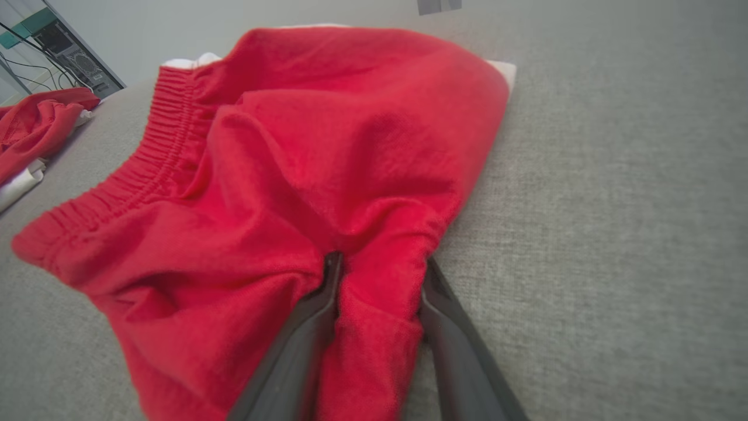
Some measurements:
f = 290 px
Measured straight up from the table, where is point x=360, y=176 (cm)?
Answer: 1.7 centimetres
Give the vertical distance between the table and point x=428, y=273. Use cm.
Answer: 0.0 centimetres
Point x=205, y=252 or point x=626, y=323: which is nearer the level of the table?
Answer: point x=626, y=323
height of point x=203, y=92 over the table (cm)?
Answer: 4.0 centimetres
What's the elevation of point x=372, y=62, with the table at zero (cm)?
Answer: 2.6 centimetres
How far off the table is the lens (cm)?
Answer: 8.0 centimetres
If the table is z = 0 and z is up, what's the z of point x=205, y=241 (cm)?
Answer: 2.4 centimetres
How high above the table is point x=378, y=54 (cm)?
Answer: 2.8 centimetres
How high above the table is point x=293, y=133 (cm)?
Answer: 3.0 centimetres
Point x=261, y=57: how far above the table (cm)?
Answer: 4.0 centimetres
